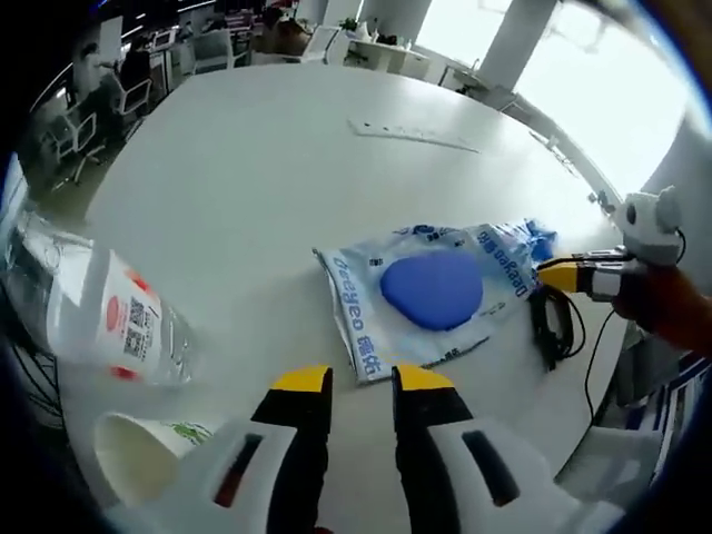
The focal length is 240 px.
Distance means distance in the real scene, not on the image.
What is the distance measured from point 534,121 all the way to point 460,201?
2.581m

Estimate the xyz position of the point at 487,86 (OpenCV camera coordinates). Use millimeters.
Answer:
(1458, -2096, 1853)

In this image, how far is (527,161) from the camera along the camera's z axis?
0.546m

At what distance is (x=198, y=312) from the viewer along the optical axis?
14.6 centimetres

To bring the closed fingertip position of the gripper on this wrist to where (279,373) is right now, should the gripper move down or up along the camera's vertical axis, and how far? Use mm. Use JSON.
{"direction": "down", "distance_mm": 24}

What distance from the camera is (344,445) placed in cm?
12.5

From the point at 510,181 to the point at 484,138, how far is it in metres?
0.203

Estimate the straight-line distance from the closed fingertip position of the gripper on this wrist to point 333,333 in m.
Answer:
0.048

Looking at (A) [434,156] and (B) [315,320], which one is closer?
(B) [315,320]

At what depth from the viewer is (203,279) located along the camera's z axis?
0.160 meters

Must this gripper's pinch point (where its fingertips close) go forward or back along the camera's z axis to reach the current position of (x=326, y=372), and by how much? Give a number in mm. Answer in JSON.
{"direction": "back", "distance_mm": 22}

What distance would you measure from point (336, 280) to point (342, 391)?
7.8 centimetres

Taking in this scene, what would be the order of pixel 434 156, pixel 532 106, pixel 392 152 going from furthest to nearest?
pixel 532 106 → pixel 434 156 → pixel 392 152

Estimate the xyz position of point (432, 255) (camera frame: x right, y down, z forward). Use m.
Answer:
(0.065, -0.009, 0.216)

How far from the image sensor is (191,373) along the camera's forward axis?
121mm

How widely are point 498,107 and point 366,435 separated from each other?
1.638m

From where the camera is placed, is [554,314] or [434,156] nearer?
[554,314]

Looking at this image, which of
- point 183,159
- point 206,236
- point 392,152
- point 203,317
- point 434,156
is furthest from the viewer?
point 434,156

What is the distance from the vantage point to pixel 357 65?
331.0cm

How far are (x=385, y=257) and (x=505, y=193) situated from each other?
0.313 metres

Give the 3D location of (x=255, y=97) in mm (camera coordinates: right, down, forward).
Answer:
(-224, -347, 355)

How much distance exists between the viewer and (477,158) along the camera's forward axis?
40.4cm

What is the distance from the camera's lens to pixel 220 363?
0.437ft

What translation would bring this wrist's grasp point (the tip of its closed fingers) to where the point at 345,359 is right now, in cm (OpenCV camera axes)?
(-1.0, 1.8, 3.5)

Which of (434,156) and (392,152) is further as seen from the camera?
(434,156)

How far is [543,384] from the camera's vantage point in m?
0.179

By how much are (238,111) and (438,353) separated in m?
0.470
